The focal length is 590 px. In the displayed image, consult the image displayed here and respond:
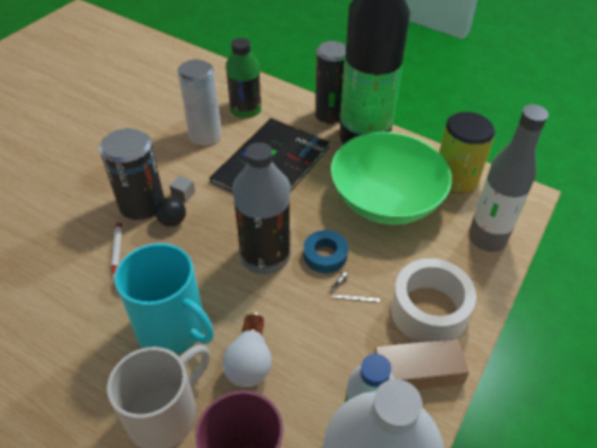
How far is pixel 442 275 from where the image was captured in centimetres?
76.7

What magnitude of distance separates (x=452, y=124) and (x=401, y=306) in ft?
0.980

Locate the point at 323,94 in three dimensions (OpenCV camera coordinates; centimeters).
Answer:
(4.2, -21.3, 97.3)

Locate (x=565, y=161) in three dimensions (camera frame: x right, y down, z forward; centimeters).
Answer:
(89.1, -21.0, 190.3)

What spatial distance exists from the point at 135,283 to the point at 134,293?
0.045 feet

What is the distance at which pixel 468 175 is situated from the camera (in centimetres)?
88.0

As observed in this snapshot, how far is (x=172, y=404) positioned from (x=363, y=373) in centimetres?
19.3

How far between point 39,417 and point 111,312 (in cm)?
14.5

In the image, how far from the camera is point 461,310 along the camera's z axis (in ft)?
2.346

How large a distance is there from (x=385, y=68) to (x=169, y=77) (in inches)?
17.39

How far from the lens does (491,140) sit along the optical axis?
83.9 centimetres

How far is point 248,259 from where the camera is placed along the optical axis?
797 mm

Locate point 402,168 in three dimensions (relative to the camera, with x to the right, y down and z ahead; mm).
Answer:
(166, -88, 927)

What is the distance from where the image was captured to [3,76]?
1.095 m

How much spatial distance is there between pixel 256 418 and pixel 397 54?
0.532m

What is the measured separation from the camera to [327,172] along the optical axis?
942mm

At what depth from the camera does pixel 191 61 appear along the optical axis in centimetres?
90.4

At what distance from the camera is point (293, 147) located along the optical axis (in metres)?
0.963
